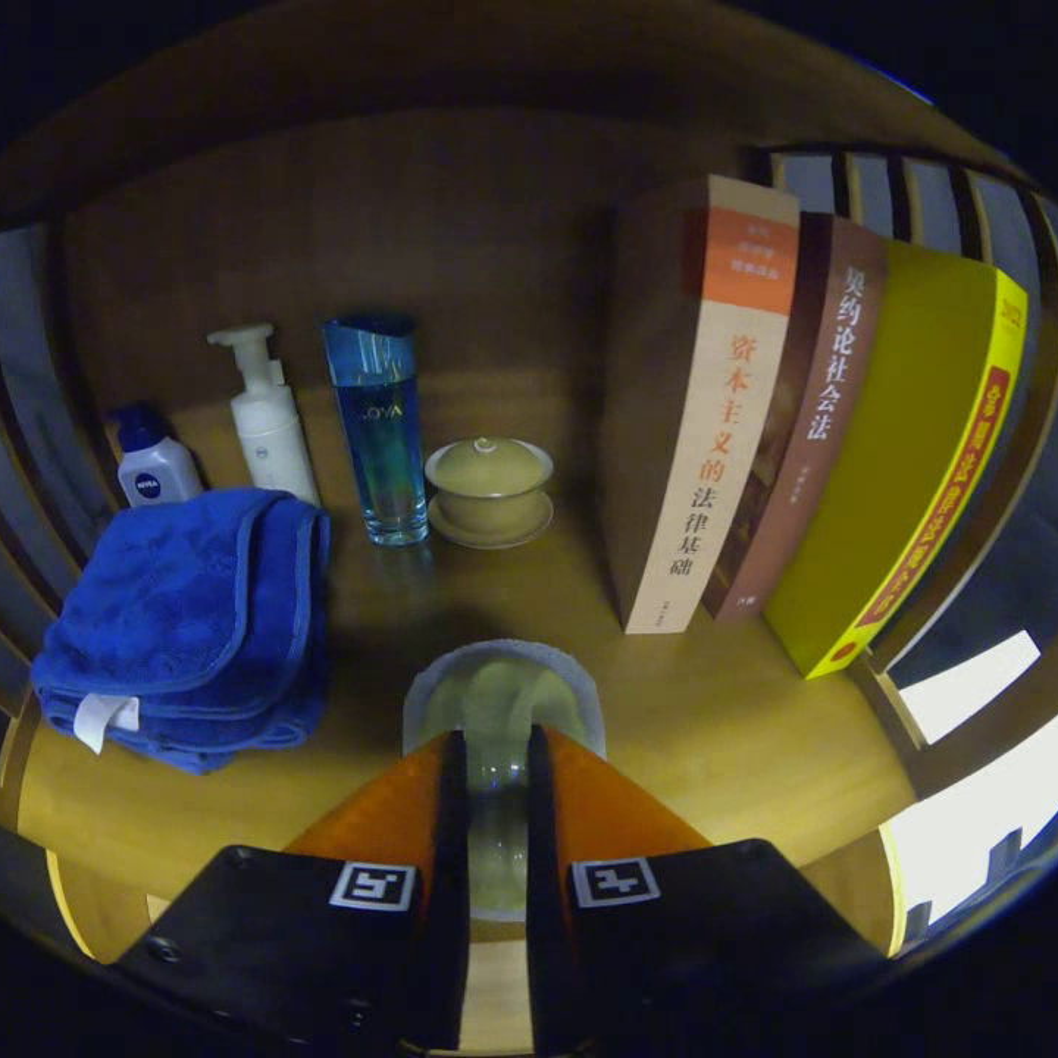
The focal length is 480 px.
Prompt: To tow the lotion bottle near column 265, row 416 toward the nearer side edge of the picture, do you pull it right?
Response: No

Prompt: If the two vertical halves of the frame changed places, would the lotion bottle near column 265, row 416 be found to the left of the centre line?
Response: No

